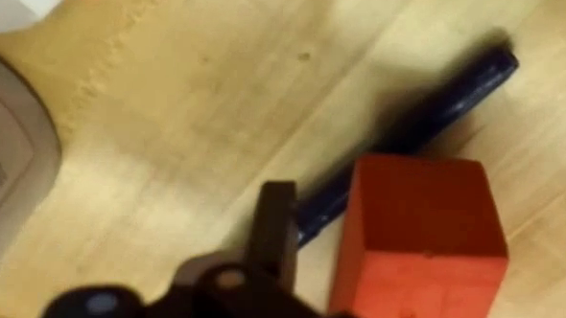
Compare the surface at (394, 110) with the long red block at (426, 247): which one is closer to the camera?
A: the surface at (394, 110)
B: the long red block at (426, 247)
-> B
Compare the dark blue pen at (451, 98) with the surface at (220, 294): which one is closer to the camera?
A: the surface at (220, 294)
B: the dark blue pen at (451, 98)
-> A
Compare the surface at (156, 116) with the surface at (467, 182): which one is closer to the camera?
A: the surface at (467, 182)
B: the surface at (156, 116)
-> A
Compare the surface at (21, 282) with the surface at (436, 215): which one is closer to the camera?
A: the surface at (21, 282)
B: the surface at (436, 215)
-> B
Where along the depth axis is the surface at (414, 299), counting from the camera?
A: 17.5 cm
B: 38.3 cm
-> A
